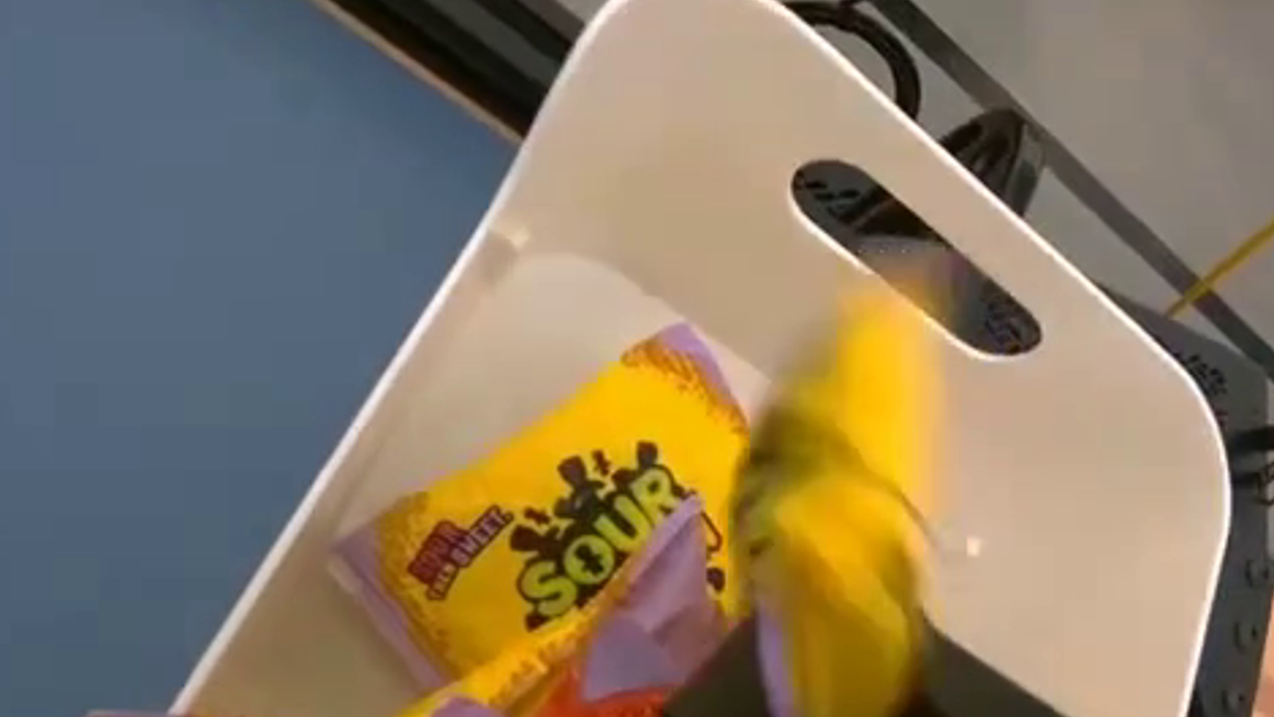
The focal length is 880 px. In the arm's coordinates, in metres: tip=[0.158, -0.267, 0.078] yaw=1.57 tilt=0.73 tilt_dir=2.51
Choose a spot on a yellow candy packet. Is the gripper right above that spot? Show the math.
Yellow candy packet: pixel (838, 522)
Spot straight below the gripper: (613, 650)
Gap right in the image ~ -0.017 m, ignoring height (the point only appears right of the landing spot because of the viewpoint)
Gap up in the image ~ 0.009 m
Image right, in the arm's axes = (cos(yaw), sin(yaw)) = (cos(1.57), sin(1.57)) = (0.001, 1.000)
Image up, in the arm's axes = (-sin(yaw), cos(yaw)) = (-1.000, 0.001)
Move = gap right * image right + gap up * image up = -0.017 * (0.001, 1.000) + 0.009 * (-1.000, 0.001) = (-0.009, -0.017) m
Goal = tip + move = (0.158, -0.267) + (-0.009, -0.017) = (0.149, -0.284) m
Distance to move = sqrt((-0.009)**2 + (-0.017)**2) = 0.019 m
Lined up (within 0.02 m)? 0.019 < 0.02, so yes
